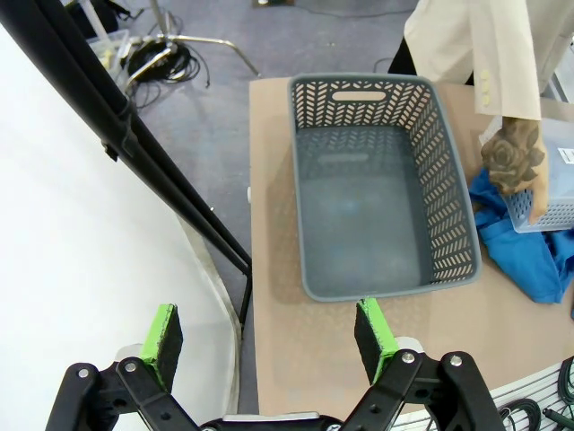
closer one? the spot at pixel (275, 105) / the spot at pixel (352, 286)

Comparing the spot at pixel (275, 105) with the spot at pixel (352, 286), the nearer to the camera is the spot at pixel (352, 286).

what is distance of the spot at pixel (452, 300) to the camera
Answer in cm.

The spot at pixel (452, 300) appears at a camera distance of 45.9 cm.

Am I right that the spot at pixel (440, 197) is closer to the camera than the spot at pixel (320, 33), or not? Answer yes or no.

yes

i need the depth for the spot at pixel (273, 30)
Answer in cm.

The spot at pixel (273, 30) has a depth from the camera of 171.3 cm.

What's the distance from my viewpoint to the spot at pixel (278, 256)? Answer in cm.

In camera coordinates, the spot at pixel (278, 256) has a depth of 47.9 cm.

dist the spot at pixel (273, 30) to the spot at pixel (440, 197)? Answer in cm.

From the spot at pixel (273, 30) to the spot at pixel (440, 197) it is 169.5 cm.

